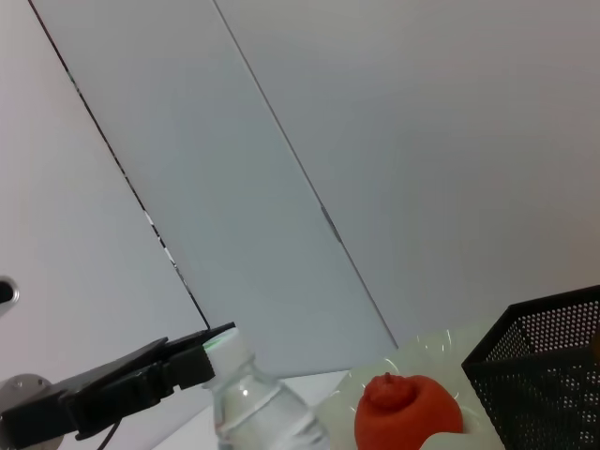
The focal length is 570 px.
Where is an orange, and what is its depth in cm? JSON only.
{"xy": [408, 414], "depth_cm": 43.1}
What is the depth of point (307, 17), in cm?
57.0
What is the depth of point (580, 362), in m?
0.261
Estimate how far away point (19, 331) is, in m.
0.808
